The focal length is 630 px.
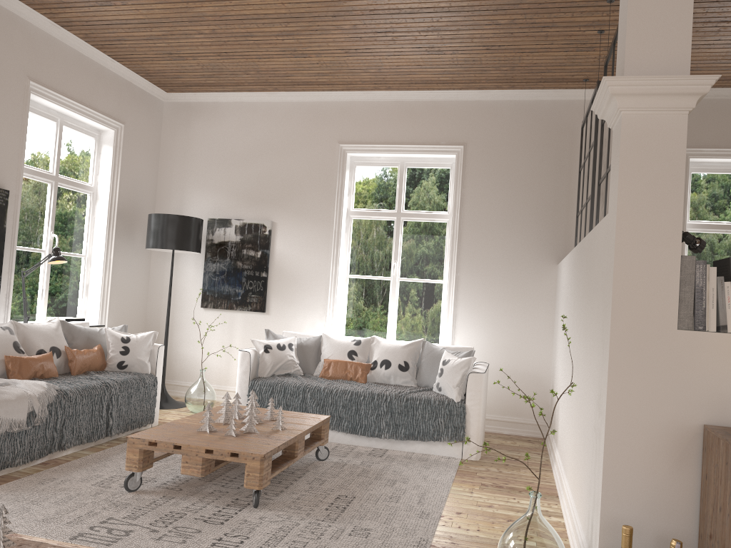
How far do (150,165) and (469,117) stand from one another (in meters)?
3.22

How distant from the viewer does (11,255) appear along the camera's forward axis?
4742mm

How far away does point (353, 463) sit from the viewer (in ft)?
14.0

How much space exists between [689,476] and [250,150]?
5099 mm

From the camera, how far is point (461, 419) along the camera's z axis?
4588 mm

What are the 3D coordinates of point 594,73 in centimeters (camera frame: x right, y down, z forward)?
(188, -165, 521)

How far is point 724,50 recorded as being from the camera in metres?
4.59

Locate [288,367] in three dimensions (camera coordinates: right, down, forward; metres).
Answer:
(-0.63, 0.77, 5.20)

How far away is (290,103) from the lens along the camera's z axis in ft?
20.7

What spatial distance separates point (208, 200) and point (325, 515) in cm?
403

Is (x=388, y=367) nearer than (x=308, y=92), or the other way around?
(x=388, y=367)

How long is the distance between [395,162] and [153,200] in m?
2.53

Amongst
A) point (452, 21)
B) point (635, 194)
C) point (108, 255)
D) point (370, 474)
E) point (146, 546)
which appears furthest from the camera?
point (108, 255)

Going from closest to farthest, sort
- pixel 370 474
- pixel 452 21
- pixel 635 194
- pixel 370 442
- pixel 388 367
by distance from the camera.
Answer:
1. pixel 635 194
2. pixel 370 474
3. pixel 452 21
4. pixel 370 442
5. pixel 388 367

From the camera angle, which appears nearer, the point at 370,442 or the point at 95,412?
the point at 95,412

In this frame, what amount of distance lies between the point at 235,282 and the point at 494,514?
3698 millimetres

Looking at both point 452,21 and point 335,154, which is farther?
point 335,154

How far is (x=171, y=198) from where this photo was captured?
6.54 m

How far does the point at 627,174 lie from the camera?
2375 mm

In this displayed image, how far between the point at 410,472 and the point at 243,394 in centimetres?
158

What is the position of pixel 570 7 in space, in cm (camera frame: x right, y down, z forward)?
(133, -173, 411)

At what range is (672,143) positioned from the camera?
2.35m

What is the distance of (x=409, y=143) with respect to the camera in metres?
5.99
